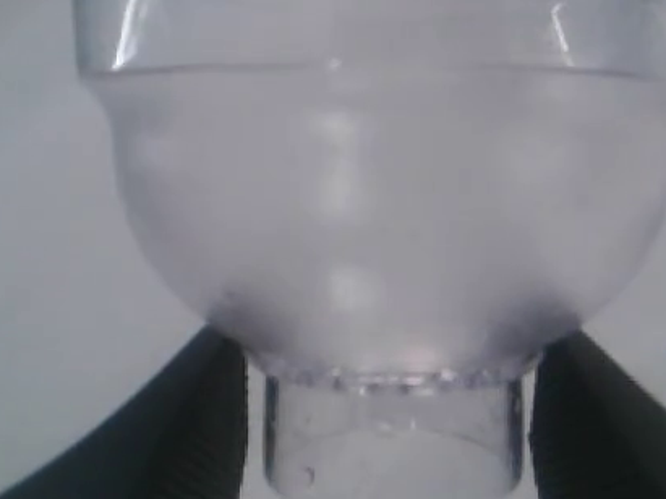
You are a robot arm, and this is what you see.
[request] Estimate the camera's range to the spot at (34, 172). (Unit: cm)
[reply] 54.8 cm, roughly.
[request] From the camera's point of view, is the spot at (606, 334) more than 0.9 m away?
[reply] Nope
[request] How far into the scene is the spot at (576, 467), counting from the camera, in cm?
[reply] I'd say 10.0 cm.
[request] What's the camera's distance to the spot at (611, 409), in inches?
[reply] Its depth is about 3.6 in.
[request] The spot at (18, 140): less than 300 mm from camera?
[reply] Nope
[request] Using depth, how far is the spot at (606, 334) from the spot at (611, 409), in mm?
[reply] Estimated: 352 mm.
